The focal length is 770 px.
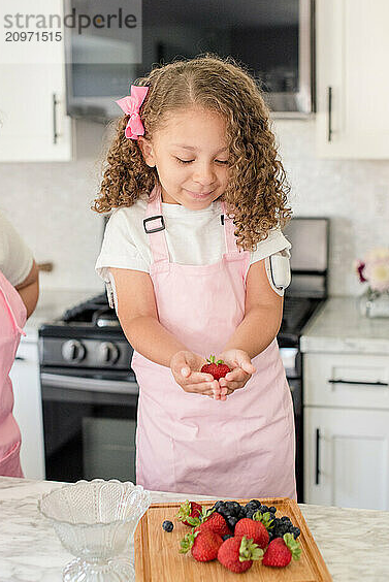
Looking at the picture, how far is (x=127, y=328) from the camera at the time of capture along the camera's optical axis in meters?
1.50

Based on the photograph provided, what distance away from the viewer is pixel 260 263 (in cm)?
154

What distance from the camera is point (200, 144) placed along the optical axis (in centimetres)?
139

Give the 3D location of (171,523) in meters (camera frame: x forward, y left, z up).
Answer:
(1.10, 0.03, -0.33)

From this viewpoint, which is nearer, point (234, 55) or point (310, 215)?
point (234, 55)

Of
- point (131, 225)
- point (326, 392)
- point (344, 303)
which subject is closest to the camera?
point (131, 225)

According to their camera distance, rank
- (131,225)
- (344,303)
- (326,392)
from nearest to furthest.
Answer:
(131,225), (326,392), (344,303)

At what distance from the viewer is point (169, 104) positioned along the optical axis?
1428 millimetres

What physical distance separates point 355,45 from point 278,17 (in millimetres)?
264

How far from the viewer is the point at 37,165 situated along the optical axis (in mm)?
3077

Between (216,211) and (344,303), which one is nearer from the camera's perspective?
(216,211)

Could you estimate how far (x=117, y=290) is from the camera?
60.3 inches

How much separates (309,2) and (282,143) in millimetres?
602

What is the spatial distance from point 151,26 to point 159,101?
1117 millimetres

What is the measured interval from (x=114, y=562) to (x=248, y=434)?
21.9 inches

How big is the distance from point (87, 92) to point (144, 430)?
1361mm

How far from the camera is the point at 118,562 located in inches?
41.9

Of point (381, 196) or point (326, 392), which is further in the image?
point (381, 196)

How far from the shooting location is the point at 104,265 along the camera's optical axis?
5.00 ft

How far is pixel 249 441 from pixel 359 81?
137 centimetres

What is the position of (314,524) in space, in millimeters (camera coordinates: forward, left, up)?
(1167, -181, -354)

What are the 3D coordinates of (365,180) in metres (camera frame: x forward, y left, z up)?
(2.82, -0.62, 0.40)

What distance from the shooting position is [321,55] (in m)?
2.45
